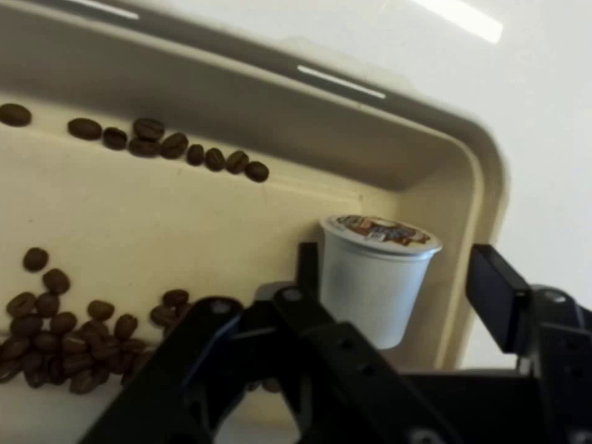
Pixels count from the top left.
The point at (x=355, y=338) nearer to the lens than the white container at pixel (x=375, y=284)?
Yes.

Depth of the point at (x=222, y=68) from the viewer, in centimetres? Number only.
14.6

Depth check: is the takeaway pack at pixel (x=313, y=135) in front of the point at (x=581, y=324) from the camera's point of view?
No.

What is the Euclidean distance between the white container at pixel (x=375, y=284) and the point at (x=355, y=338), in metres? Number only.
0.093

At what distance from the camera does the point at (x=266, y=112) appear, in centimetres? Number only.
17.1

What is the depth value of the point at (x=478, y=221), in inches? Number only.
7.2

